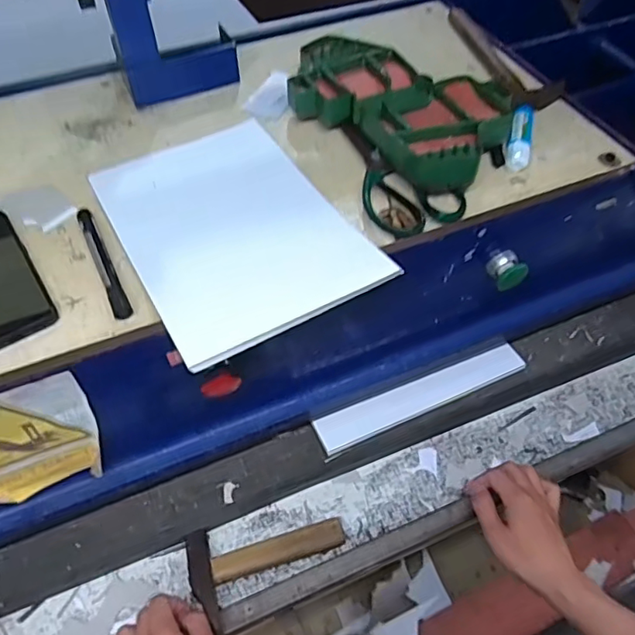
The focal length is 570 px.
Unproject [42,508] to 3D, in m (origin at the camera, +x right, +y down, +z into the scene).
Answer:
(-0.279, 0.194, 0.575)

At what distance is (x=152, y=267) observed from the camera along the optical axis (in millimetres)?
515

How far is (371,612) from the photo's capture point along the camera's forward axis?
147.0 cm

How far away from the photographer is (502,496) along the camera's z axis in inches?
23.62

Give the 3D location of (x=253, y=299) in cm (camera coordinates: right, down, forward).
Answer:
(-5.6, -1.6, 49.9)

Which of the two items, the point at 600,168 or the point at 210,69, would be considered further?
the point at 210,69

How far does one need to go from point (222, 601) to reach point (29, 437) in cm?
26.9

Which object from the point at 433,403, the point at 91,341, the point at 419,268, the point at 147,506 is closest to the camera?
the point at 91,341

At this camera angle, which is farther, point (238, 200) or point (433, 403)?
point (433, 403)

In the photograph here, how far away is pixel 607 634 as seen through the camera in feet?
1.562

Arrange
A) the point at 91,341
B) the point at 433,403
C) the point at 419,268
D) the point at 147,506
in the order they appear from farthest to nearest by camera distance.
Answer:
the point at 433,403 → the point at 147,506 → the point at 419,268 → the point at 91,341

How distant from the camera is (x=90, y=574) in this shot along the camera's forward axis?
24.23 inches

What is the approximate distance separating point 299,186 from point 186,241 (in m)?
0.130

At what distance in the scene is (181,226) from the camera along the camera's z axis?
0.549 meters

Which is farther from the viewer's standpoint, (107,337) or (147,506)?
(147,506)

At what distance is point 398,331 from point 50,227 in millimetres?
380

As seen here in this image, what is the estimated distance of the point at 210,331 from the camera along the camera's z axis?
46.6 centimetres

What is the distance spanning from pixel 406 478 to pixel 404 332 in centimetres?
18.1

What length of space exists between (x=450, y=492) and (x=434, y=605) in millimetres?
978

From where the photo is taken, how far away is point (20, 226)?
0.556 meters

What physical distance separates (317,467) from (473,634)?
3.180 ft

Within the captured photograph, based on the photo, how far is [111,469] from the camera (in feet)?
1.935

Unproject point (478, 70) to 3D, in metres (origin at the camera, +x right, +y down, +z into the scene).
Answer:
(0.200, -0.307, 0.702)
